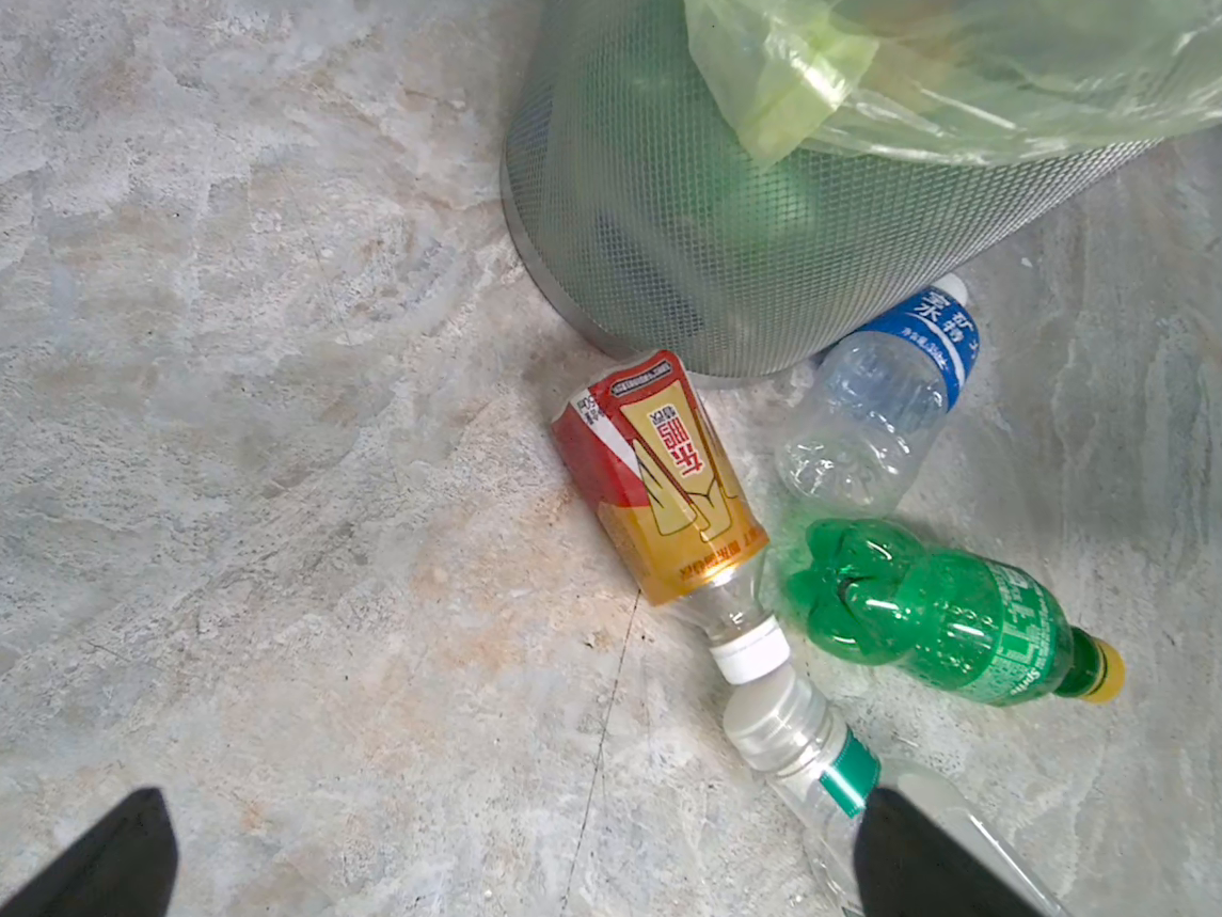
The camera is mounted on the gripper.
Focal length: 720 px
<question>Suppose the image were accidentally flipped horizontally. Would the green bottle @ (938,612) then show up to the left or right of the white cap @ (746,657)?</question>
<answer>left</answer>
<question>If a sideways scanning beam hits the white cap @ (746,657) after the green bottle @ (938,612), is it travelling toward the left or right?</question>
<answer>left</answer>
